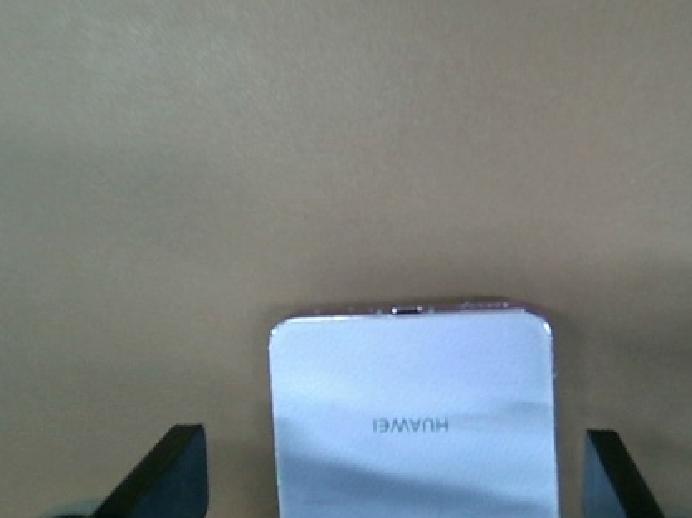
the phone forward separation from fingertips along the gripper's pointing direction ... 0.3 in
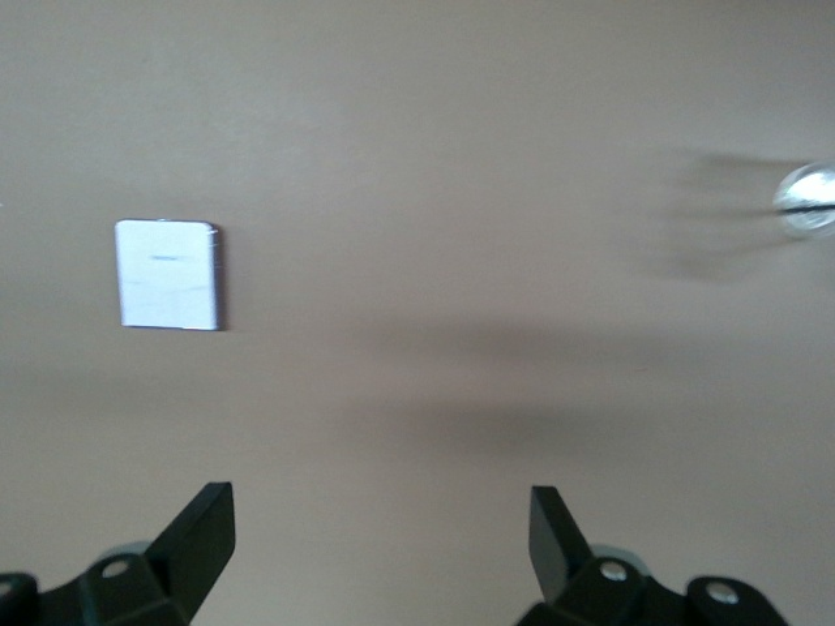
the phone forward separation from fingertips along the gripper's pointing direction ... 9.3 in
